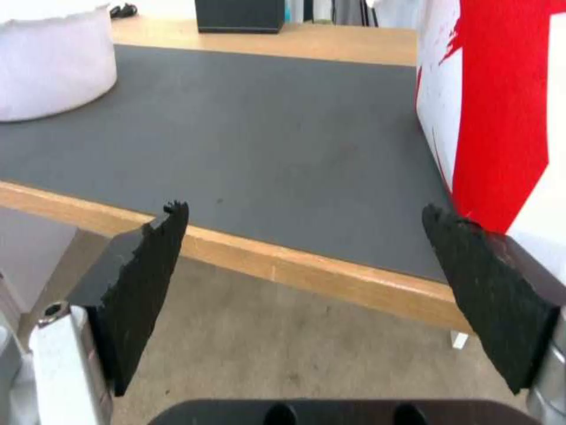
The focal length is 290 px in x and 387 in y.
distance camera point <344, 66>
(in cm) 54.2 centimeters
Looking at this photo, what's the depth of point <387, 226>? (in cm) 26.7 centimeters
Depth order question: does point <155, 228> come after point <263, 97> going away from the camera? no
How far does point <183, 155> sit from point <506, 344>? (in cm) 33.5 centimeters
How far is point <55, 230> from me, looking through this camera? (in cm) 135.2 centimeters
